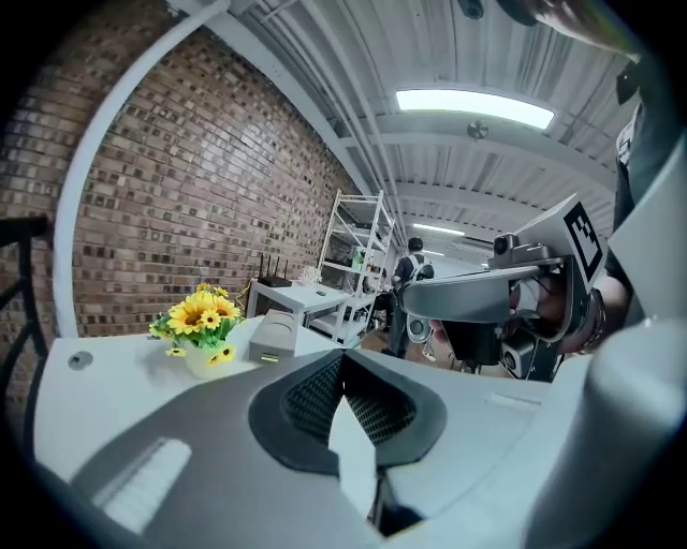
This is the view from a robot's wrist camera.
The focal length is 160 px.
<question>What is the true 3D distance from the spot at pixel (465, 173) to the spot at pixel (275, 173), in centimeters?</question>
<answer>Looks like 267.8 centimeters.</answer>
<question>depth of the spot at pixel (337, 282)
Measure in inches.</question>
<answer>Approximately 107.3 inches.</answer>
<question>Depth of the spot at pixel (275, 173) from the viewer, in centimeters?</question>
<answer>115.8 centimeters, roughly.</answer>
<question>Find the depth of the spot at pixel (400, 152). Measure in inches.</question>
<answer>Approximately 82.5 inches.</answer>
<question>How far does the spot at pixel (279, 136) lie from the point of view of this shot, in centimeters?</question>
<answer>That's 105.9 centimeters.</answer>
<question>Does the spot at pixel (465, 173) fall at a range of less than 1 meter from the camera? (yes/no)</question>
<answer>No</answer>
